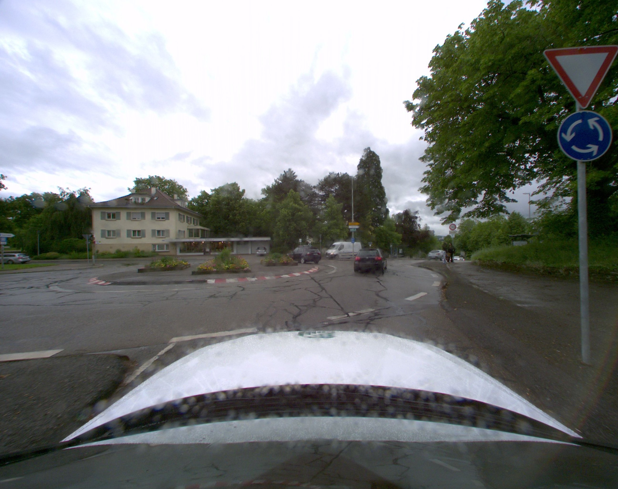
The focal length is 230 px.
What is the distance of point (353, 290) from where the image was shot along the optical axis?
313 inches

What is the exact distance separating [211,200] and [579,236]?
58.8 meters

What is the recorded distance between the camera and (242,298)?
6921 mm

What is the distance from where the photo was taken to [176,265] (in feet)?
50.4

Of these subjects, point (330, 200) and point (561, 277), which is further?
point (330, 200)

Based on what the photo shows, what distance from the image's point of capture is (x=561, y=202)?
50.0 ft

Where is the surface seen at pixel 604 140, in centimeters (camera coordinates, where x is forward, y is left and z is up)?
(279, -351, 122)

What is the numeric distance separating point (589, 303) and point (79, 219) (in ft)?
199

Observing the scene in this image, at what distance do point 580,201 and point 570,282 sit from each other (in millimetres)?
7106

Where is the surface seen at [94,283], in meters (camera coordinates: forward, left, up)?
(11.21, 10.62, -1.93)

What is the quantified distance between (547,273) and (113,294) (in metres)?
16.8

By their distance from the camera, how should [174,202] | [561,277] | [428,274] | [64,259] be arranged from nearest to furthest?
1. [561,277]
2. [428,274]
3. [64,259]
4. [174,202]

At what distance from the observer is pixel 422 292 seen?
7.55 metres

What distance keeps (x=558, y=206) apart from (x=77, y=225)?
63754mm

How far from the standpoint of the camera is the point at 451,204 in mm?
13498

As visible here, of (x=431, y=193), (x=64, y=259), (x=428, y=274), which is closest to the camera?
(x=428, y=274)

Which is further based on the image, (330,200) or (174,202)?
(174,202)

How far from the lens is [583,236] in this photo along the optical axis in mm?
11151

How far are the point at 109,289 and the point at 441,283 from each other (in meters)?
13.5

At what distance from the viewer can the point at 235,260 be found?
51.0 feet

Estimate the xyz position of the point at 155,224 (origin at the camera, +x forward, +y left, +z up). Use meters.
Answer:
(42.44, 29.01, 3.45)

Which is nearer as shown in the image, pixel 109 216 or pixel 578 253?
pixel 578 253

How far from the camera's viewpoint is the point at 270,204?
172 ft
